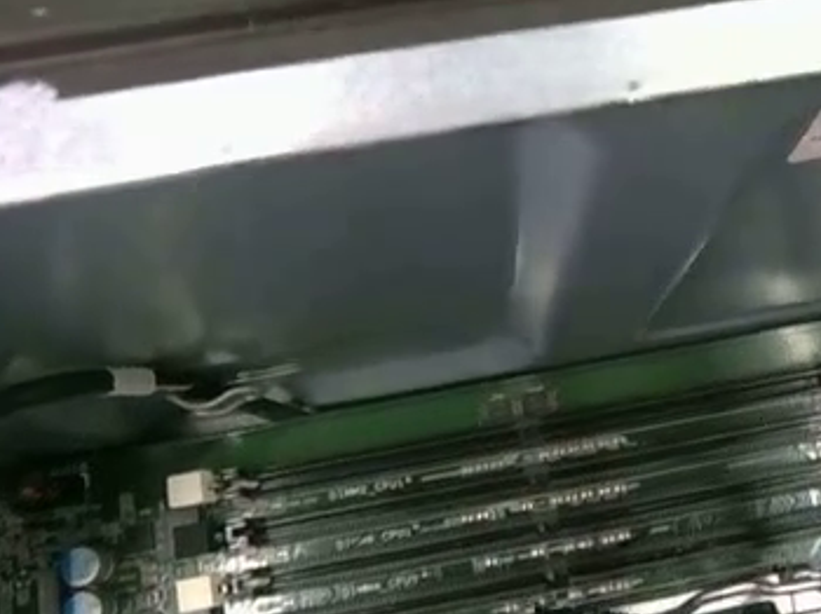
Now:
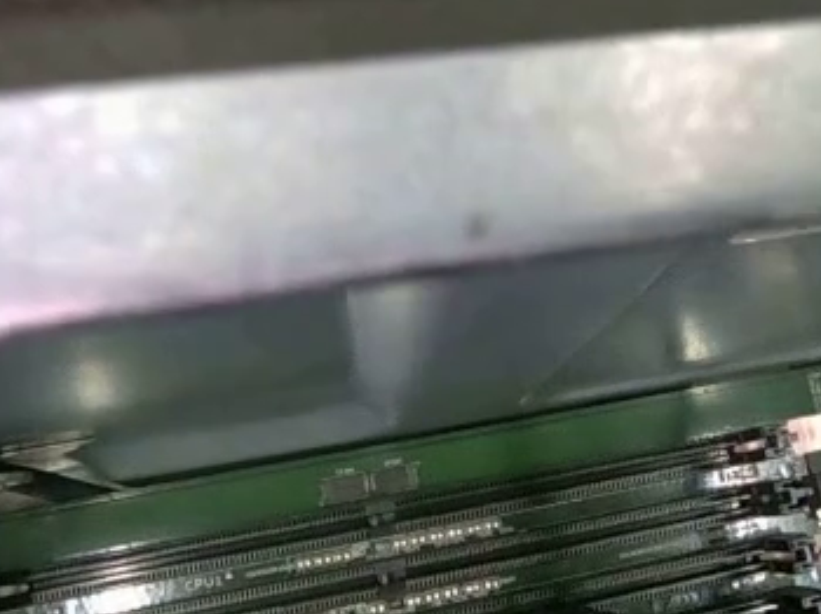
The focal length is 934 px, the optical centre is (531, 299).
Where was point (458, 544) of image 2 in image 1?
[591, 455]
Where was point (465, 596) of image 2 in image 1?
[598, 498]
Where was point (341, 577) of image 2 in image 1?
[497, 480]
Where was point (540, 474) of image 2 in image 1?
[658, 398]
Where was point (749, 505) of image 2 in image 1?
out of view
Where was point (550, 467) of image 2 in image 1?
[666, 392]
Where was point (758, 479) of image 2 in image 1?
out of view
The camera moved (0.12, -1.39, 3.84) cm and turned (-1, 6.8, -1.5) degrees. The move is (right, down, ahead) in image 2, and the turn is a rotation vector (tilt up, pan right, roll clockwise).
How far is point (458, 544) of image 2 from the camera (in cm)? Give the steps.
Same point in image 1: (591, 455)
Lens distortion: small
With the camera's turn undone = (591, 455) rotated by (1, -6.8, 1.5) degrees = (476, 438)
Shift in y = 438 − 544 = -106 px
Pixels from centre = 438 − 299 = 139 px
Depth = (focal length × move down − pixels from centre × move ahead) / shift = (934 × (-1.39) − 139 × 3.84) / (-106) = (-1298.26 − 533.76) / (-106) = -1832.02 / (-106) = 17.3 cm
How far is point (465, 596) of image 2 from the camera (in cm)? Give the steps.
Same point in image 1: (598, 498)
Lens distortion: small
With the camera's turn undone = (598, 498) rotated by (1, -6.8, 1.5) degrees = (482, 481)
Shift in y = 481 − 596 = -115 px
Pixels from centre = 481 − 299 = 182 px
Depth = (focal length × move down − pixels from centre × move ahead) / shift = (934 × (-1.39) − 182 × 3.84) / (-115) = (-1298.26 − 698.88) / (-115) = -1997.14 / (-115) = 17.4 cm
